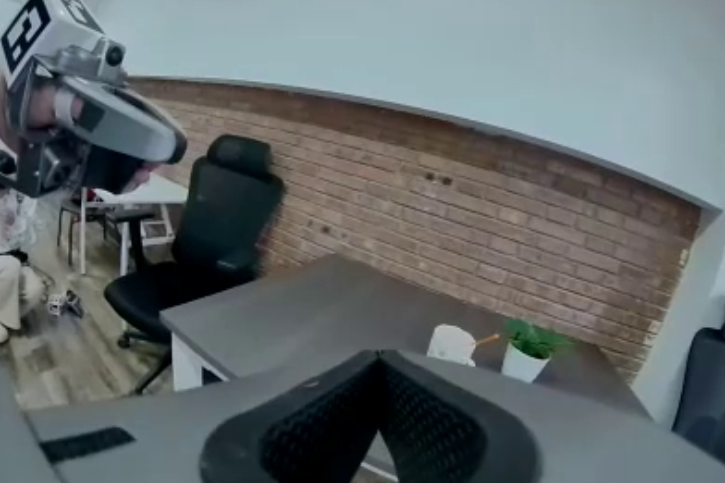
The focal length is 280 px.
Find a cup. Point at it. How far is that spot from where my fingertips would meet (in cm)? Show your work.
Where the fingertips would meet: pixel (370, 349), depth ≈ 10.7 cm
Cup: pixel (452, 345), depth ≈ 58.0 cm
Forward = object depth − fingertip depth = 58.0 − 10.7 = 47.3 cm
Right of the fingertips ≈ 14.9 cm
Down from the fingertips ≈ 22.8 cm
Straight-line distance = √(forward² + right² + down²) = √(47.3² + 14.9² + 22.8²) = 54.6 cm
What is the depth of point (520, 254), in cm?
99.0
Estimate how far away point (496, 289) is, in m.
1.018
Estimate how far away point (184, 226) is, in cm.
116.3
